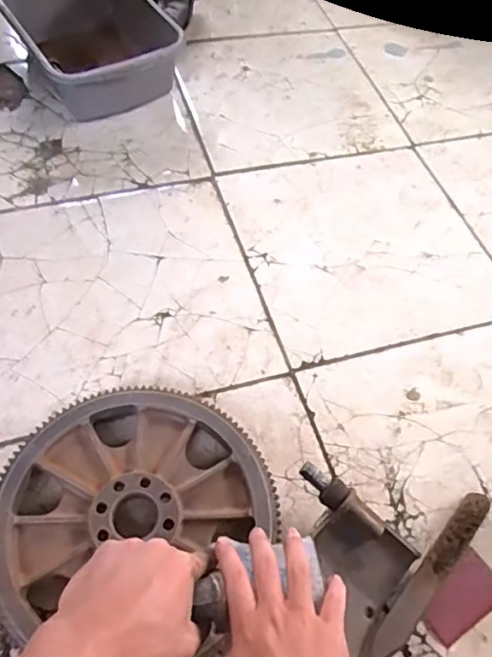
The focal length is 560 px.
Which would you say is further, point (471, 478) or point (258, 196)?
point (258, 196)

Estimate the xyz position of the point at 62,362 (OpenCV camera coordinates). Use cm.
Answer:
(-25.3, 4.7, 76.4)

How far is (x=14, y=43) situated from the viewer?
1.090m

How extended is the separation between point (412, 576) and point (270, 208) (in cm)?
58.8

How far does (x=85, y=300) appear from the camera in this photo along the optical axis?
2.721 ft

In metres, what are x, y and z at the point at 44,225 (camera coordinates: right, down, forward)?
(-0.323, -0.165, 0.884)

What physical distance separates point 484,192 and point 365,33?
0.498 metres

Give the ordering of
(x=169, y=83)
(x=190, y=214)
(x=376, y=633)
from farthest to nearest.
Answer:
(x=169, y=83) → (x=190, y=214) → (x=376, y=633)

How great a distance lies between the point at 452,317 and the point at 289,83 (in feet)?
1.921

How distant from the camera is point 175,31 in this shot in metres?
0.972

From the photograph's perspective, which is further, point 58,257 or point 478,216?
point 478,216

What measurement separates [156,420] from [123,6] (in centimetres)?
89.8

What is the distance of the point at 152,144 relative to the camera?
99.3 centimetres

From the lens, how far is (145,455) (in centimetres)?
66.5

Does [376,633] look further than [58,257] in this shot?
No

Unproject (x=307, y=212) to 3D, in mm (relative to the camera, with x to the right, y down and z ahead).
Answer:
(105, -197, 944)

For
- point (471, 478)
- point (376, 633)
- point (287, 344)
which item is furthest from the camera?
point (287, 344)

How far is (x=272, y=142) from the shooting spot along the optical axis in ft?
3.351

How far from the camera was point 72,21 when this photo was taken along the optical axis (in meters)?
1.067

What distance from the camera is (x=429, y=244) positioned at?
930mm

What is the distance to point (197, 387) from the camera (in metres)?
0.764

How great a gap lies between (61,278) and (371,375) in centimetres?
48.3

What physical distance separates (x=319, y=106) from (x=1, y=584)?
952 millimetres
